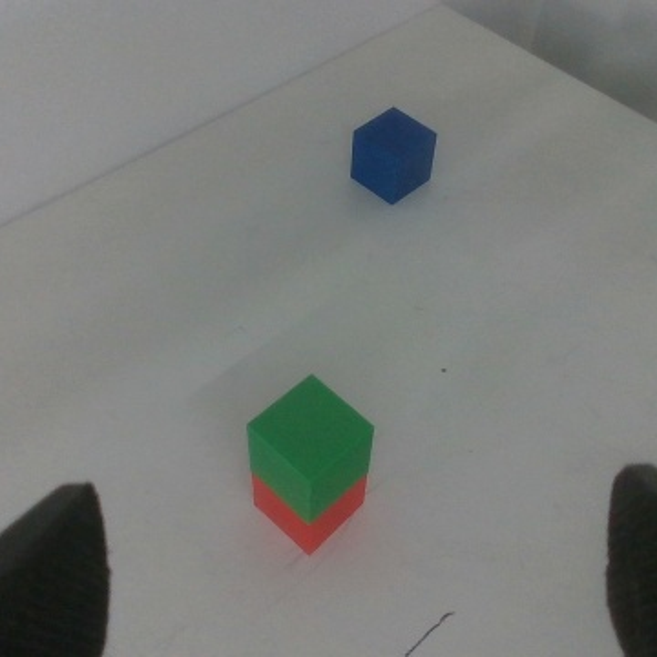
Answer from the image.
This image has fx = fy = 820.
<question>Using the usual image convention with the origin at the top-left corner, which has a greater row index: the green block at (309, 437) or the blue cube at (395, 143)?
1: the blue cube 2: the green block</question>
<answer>2</answer>
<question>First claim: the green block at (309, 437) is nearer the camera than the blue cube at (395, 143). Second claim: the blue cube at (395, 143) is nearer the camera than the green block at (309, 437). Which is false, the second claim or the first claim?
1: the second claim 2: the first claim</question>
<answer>1</answer>
